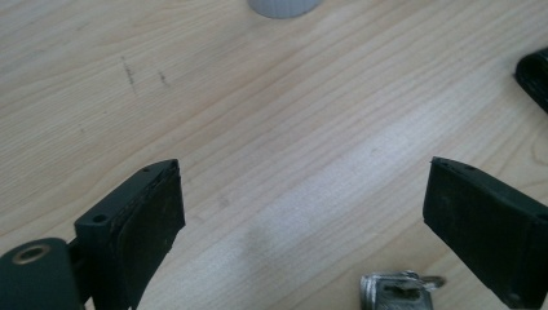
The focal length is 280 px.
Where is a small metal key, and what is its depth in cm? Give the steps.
Position in the image: (393, 292)
Opposite edges: (359, 289), (433, 289)
Size in pixels = 433 - 359 = 74 px
Physical size ≈ 3.2 cm
Depth = focal length × physical size / size in pixels = 280 × 3.2 / 74 = 12.1 cm
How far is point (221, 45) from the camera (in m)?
0.195
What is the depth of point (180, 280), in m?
0.138
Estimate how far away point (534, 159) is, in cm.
13.6
